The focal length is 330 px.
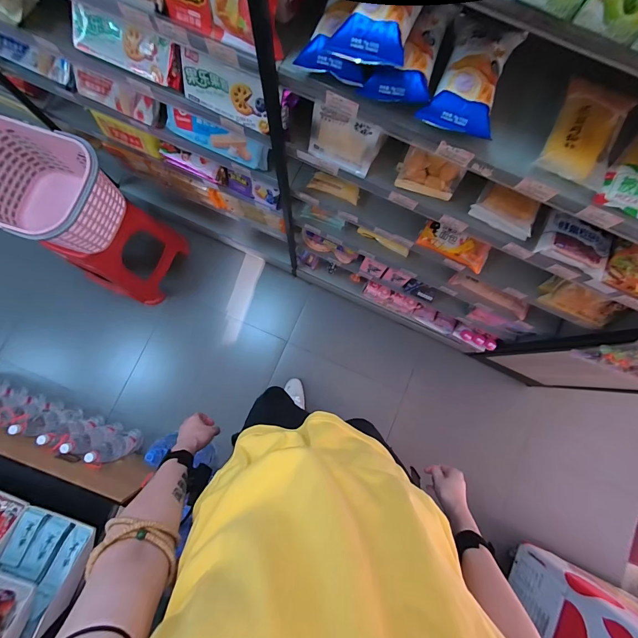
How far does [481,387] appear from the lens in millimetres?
1850

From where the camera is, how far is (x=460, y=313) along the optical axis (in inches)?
52.81

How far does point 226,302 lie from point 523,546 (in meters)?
1.750

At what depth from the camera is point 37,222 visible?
1.119 metres

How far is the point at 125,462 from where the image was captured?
4.426 feet

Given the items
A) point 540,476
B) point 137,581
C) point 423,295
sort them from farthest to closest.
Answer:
point 540,476 → point 423,295 → point 137,581

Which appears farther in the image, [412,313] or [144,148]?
[412,313]

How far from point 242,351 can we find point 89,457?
2.327ft

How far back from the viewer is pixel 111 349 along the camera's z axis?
1.554 m

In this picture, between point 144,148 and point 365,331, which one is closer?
point 144,148

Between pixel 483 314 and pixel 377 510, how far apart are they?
102.7 cm

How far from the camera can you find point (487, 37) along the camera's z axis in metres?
0.475

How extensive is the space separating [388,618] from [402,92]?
594 mm

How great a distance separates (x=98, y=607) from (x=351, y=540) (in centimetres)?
28.4

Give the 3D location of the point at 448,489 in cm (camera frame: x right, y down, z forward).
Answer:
(27.1, 35.5, 68.3)

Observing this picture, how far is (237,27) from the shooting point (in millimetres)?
498

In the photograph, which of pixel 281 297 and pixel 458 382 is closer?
pixel 281 297

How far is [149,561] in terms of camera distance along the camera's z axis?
0.393m

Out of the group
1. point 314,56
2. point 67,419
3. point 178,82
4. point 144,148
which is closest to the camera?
point 314,56

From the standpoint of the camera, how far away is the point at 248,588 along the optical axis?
0.821 feet

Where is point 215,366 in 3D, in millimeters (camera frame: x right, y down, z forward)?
(-508, 232, 1601)

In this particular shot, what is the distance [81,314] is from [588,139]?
1.868 metres

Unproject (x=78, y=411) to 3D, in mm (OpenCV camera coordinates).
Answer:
(-1083, 416, 1478)
